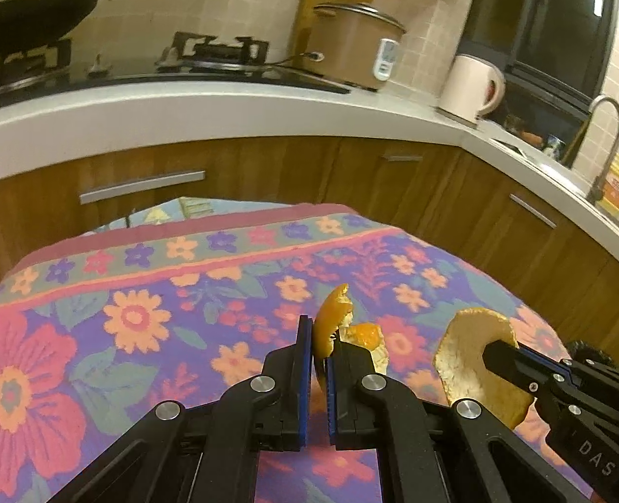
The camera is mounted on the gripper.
(1) Can you see the rice cooker? Write 1 for yes and 0 for no.
Solution: 1
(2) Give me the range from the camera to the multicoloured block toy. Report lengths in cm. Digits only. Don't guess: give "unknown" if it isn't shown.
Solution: unknown
(3) Need the farther of the surface at [316, 116] and the surface at [272, 475] from the camera.
Solution: surface at [316, 116]
(4) Straight-line distance, the kettle at [471, 88] to the surface at [248, 420]? Report lengths in cm. Digits only. Don't guess: give "unknown" if it isn't shown.
Solution: 103.6
(5) the depth at the white kitchen counter at [221, 105]? Report lengths in cm. Digits only. Don't guess: give "unknown" if it isn't shown.
Solution: 27.7
(6) Point to a floral cloth, then give the depth in cm. Don't guess: give "unknown" if it isn't shown.
Solution: [73, 342], 14.9 centimetres
